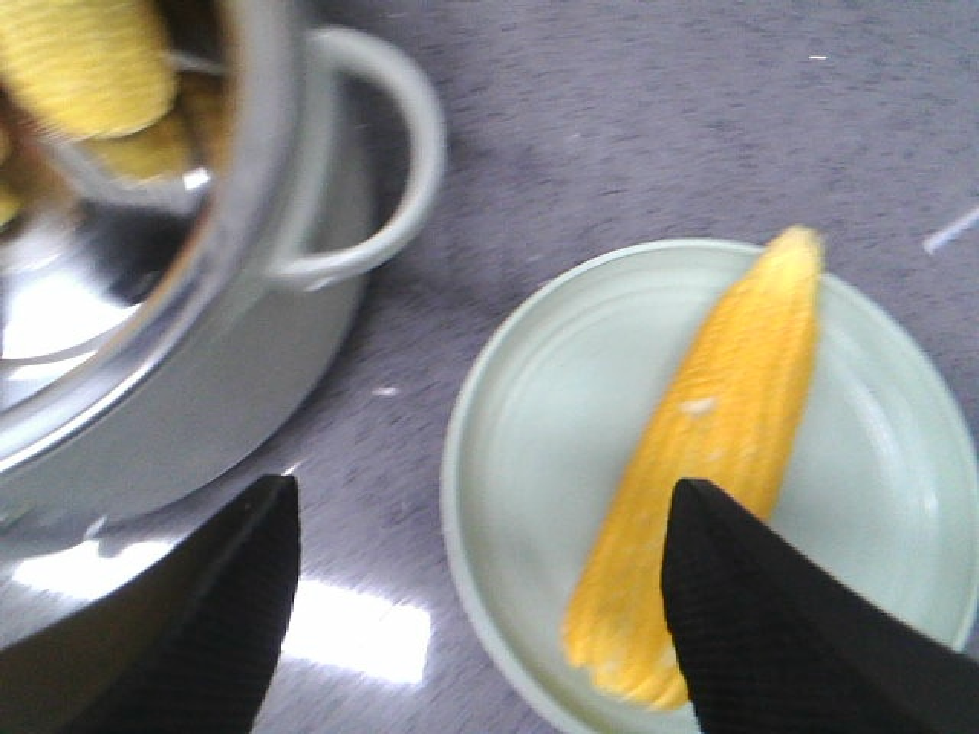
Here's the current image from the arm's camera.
Q: Which object has the smaller distance to the gripper's fingertips, the electric pot located at (124,416) or the corn located at (722,424)?
A: the electric pot
Q: The green plate located at (878,500) is the goal; which way does the electric pot located at (124,416) move relative to the camera: farther or closer?
A: farther
Q: Which way across the photo must the electric pot located at (124,416) be dragged so that it reaches the green plate located at (878,500)? Answer right or left.
A: right
